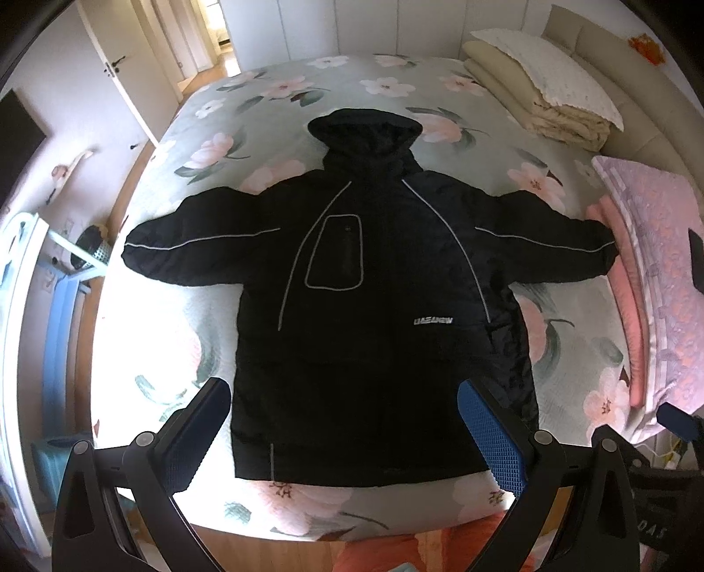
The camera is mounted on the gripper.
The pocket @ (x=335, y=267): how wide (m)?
0.095 m
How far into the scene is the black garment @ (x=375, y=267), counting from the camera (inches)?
19.8 in
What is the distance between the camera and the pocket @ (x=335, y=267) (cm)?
50.7 cm
